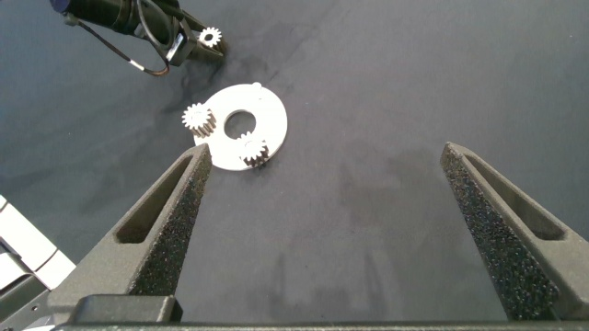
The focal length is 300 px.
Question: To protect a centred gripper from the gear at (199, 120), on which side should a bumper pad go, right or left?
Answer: left

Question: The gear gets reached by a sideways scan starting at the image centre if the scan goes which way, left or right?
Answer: left

